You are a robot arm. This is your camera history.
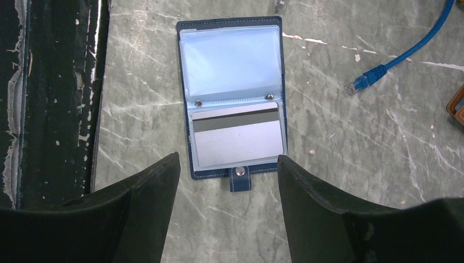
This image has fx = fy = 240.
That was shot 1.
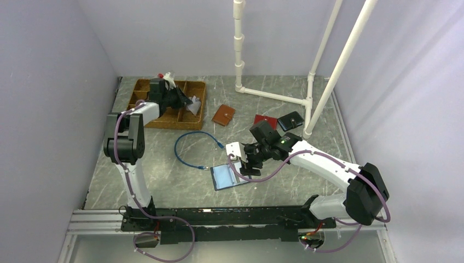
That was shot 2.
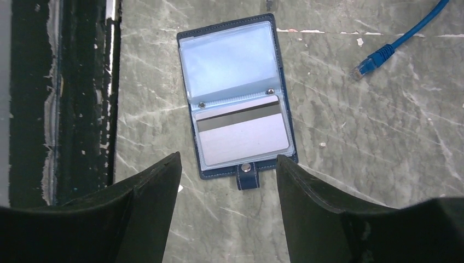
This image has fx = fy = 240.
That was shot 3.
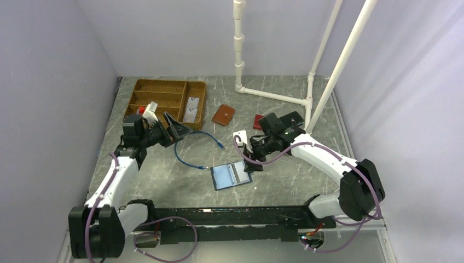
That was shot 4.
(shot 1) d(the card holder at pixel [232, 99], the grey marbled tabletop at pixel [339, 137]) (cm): 12.6
